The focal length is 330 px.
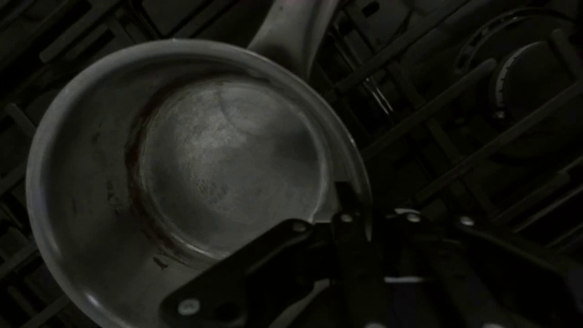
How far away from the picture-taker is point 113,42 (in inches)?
10.93

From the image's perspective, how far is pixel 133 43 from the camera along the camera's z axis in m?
0.250

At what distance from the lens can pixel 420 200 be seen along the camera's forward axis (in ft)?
0.829

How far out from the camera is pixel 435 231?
119 millimetres

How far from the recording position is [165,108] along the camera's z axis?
19.0 centimetres

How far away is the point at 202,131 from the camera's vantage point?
205 millimetres

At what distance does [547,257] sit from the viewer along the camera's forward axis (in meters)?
0.104

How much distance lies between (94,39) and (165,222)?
6.34 inches

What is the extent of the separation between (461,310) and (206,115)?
0.166 meters

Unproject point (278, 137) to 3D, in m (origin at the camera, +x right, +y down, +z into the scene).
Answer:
(-0.009, -0.017, 0.206)

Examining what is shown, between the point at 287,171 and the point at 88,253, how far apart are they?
0.385 feet

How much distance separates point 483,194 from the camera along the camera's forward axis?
0.837 feet

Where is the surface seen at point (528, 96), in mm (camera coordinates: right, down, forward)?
(198, -58, 282)

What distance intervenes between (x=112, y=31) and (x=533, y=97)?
343mm

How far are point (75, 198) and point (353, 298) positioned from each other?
0.151 metres

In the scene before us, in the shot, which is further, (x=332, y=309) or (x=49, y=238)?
(x=49, y=238)

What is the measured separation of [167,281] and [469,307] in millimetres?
177

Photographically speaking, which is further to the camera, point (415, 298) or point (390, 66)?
point (390, 66)

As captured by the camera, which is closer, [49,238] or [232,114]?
[49,238]

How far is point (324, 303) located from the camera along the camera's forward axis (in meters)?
0.088

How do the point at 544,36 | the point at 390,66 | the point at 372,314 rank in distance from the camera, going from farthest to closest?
the point at 544,36, the point at 390,66, the point at 372,314

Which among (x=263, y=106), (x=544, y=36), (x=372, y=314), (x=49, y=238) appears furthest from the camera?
(x=544, y=36)

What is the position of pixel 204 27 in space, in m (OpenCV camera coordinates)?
(-0.067, -0.104, 0.250)
